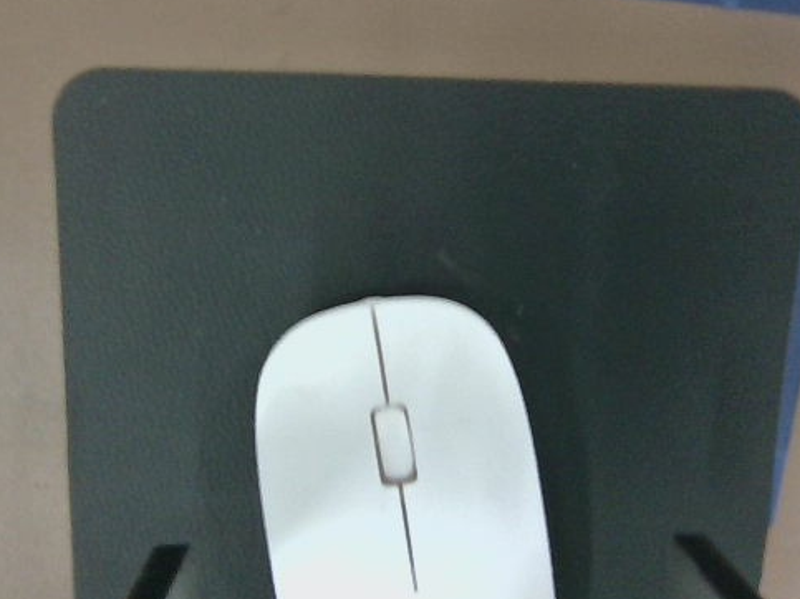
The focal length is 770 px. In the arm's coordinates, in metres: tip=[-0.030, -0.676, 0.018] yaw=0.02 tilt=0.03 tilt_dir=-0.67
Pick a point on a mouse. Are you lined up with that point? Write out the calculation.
Mouse: at (398, 480)
Where the gripper would land: (426, 562)
Error right in the image: about -0.006 m
Error up in the image: about 0.018 m
Image right, in the arm's axes = (cos(yaw), sin(yaw)) = (cos(0.02), sin(0.02)) = (1.000, 0.020)
Image up, in the arm's axes = (-sin(yaw), cos(yaw)) = (-0.020, 1.000)
Move = error right * image right + error up * image up = -0.006 * (1.000, 0.020) + 0.018 * (-0.020, 1.000) = (-0.006, 0.018) m
Target = tip + move = (-0.030, -0.676) + (-0.006, 0.018) = (-0.036, -0.658) m
Length of the move = sqrt((-0.006)^2 + 0.018^2) = 0.019 m
Lined up (within 0.02 m)? 0.019 < 0.02, so yes
